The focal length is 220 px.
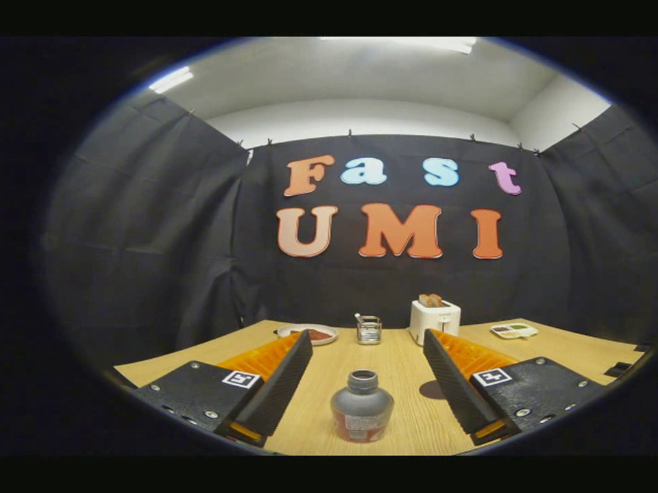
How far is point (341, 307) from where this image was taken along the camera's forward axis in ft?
3.39

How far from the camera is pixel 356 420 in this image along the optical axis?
7.18 inches

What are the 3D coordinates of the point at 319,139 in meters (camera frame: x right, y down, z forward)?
(-0.084, -0.770, 1.263)

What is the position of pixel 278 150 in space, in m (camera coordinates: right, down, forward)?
(-0.344, -0.710, 1.310)

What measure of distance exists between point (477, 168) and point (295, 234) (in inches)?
43.41

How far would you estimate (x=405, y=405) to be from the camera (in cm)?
30.5

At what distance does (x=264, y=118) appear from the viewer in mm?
1742

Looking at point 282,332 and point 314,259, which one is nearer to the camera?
point 282,332

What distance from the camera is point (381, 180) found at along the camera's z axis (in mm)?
1103

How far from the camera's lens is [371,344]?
72.7 centimetres

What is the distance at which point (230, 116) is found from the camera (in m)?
1.87

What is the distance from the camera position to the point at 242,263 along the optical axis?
3.928ft

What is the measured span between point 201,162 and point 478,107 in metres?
2.36

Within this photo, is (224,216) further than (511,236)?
Yes

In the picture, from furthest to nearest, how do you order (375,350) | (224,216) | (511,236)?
(224,216), (511,236), (375,350)

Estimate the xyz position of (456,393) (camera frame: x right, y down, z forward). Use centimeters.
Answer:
(5.6, 7.9, 6.9)

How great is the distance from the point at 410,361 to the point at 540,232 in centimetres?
108.4

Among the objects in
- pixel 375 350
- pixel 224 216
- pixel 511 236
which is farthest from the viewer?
pixel 224 216

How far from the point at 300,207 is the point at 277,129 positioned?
108.2 cm

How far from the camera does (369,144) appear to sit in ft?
3.86

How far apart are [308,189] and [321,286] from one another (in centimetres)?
59.4

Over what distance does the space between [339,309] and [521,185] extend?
1319mm

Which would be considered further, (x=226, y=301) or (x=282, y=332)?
(x=226, y=301)
